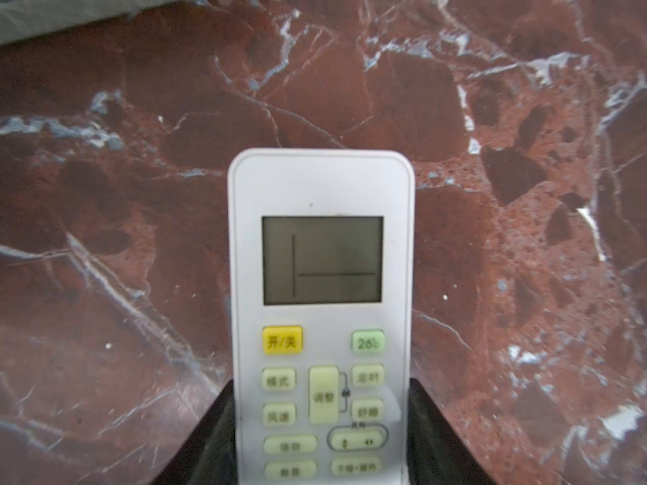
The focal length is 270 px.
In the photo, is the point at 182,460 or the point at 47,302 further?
the point at 47,302

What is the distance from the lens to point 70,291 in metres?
0.105

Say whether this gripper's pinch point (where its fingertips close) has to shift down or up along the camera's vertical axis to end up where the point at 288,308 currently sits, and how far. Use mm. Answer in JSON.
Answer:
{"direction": "up", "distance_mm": 33}

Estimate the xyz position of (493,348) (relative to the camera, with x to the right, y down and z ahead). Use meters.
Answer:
(0.078, 0.045, 0.124)

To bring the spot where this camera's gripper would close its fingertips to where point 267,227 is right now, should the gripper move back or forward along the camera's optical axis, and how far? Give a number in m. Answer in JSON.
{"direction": "back", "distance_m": 0.017}

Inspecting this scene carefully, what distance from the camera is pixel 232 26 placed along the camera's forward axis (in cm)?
10.4

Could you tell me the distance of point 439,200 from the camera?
0.117m

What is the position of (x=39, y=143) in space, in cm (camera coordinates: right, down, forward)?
(-10.4, -3.4, 10.0)

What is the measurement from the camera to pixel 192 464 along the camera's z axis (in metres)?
0.061

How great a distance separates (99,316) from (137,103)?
78mm

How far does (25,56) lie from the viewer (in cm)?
9.8

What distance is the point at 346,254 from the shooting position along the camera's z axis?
80 mm

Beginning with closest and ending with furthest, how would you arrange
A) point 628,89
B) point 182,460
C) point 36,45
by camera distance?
point 182,460, point 36,45, point 628,89

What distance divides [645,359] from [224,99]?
225 millimetres

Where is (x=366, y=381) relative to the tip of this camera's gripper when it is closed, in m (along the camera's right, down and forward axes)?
(0.013, -0.011, -0.012)

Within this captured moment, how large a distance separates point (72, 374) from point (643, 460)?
10.54 inches

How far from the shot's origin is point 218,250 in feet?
0.358

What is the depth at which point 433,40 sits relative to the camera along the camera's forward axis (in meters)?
0.112

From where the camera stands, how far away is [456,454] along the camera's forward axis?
0.062m

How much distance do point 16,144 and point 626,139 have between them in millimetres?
252

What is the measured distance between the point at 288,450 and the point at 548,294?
127 millimetres

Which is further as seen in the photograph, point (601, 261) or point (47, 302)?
point (601, 261)

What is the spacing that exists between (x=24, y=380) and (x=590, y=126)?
0.838 feet

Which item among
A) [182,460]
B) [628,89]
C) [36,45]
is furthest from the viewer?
[628,89]

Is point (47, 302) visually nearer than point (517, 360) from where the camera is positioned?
Yes

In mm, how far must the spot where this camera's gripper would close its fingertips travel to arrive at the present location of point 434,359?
56

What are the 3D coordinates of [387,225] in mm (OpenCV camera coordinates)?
(19, -5, 80)
